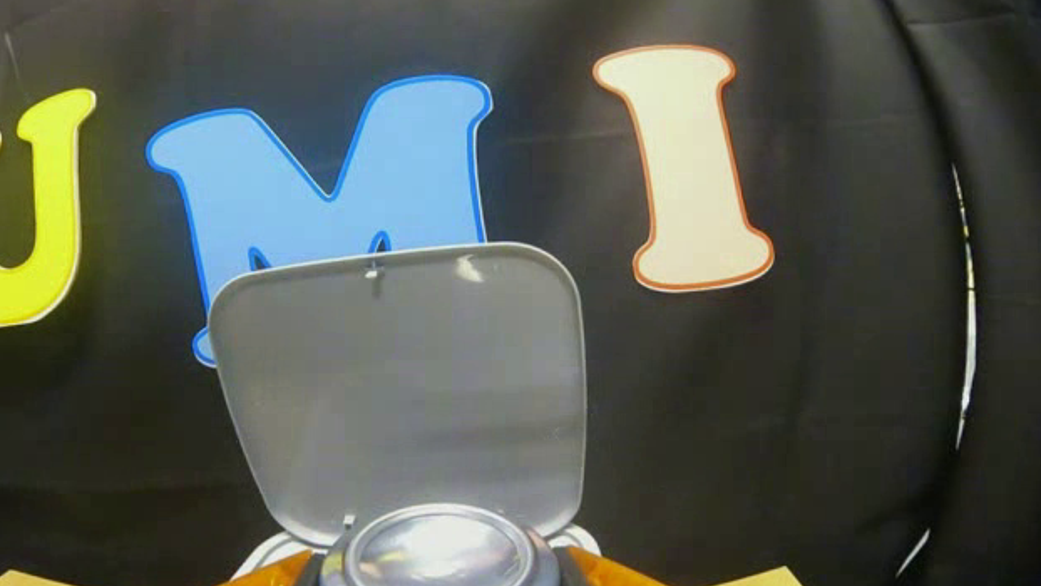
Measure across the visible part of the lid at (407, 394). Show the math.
Physical size ≈ 19.4 cm
Edges: (227, 404), (583, 385)
Size in pixels = √((583 - 227)² + (404 - 385)²) = 357 px
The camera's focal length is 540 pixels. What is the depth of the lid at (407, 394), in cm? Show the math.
Depth = focal length × physical size / size in pixels = 540 × 19.4 / 357 = 29.3 cm
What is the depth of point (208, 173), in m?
0.479
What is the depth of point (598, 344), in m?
0.548
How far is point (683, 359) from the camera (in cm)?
55.0
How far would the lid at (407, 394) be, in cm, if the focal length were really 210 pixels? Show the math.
Depth = focal length × physical size / size in pixels = 210 × 19.4 / 357 = 11.4 cm
